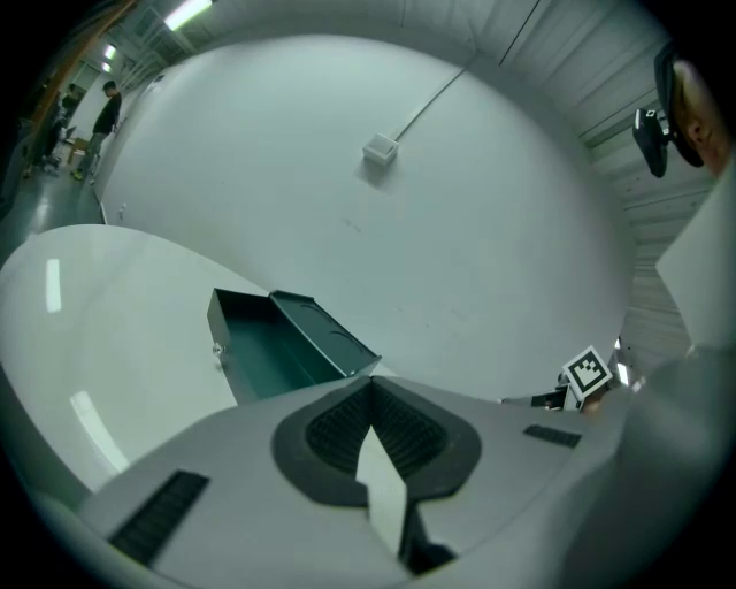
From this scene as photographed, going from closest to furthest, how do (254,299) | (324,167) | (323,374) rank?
(323,374), (254,299), (324,167)

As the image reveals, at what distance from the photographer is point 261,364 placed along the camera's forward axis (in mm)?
245

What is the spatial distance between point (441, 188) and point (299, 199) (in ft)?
1.54

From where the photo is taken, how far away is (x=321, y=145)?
49.0 cm

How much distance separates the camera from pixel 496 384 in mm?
556

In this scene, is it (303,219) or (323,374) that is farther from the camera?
(303,219)

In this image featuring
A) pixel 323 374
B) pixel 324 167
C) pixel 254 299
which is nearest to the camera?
pixel 323 374

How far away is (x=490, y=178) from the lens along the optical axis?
19.38 inches

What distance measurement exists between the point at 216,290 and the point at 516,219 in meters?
0.90

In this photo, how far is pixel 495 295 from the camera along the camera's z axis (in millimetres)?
529

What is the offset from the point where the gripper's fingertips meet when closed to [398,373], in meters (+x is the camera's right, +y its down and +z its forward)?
(0.092, 0.215, 0.440)

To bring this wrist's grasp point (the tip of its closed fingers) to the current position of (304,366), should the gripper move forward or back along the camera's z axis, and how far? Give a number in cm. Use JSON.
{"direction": "forward", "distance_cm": 18.1}

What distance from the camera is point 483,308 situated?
1.750ft

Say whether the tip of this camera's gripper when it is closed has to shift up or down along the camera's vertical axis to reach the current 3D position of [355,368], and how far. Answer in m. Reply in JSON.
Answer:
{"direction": "down", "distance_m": 0.073}

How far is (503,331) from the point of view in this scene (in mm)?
539

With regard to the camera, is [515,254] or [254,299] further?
[515,254]

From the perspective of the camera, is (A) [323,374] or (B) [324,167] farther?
(B) [324,167]

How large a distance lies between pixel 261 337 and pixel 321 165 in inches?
21.97

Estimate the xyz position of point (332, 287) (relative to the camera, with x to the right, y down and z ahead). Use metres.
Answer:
(-0.111, -0.021, 0.531)

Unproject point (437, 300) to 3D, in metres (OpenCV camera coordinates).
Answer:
(0.219, 0.023, 0.533)

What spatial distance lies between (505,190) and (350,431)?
0.81m

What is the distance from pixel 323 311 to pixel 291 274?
194mm

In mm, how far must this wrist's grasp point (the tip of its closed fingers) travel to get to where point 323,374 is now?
193

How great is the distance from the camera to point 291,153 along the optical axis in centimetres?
49.3

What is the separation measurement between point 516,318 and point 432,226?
46.8 cm

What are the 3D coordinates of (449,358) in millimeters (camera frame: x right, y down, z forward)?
(276, 223, 546)

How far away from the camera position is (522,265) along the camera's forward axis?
518mm
